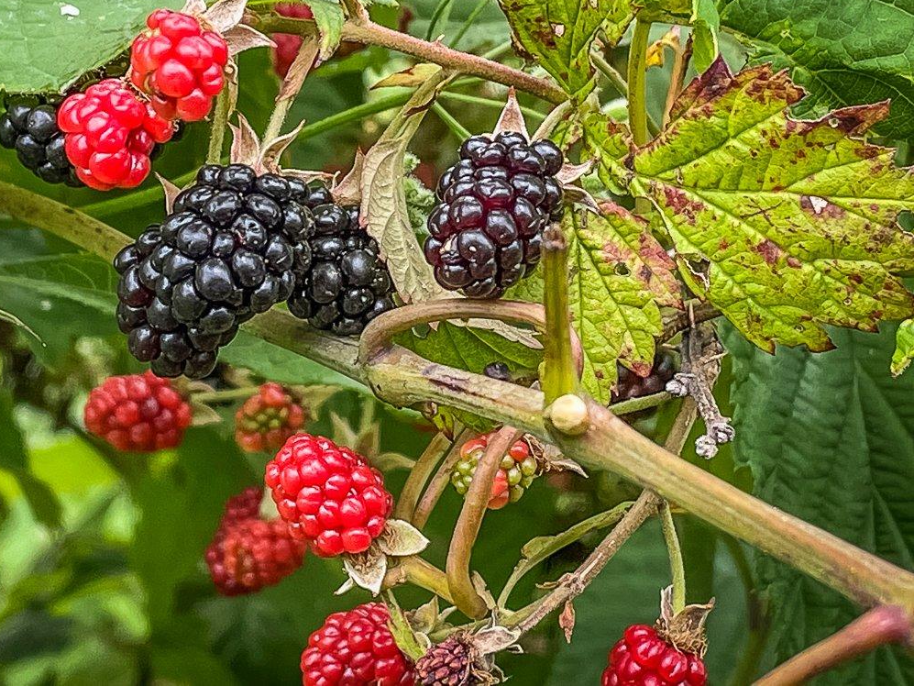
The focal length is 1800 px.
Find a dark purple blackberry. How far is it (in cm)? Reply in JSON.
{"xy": [211, 267], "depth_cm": 18.7}
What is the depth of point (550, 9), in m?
0.199
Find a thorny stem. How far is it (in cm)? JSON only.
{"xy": [423, 51], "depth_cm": 19.9}
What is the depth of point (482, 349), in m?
0.205
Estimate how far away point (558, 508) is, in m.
0.288
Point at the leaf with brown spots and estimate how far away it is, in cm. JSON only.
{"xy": [613, 292], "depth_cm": 19.4}
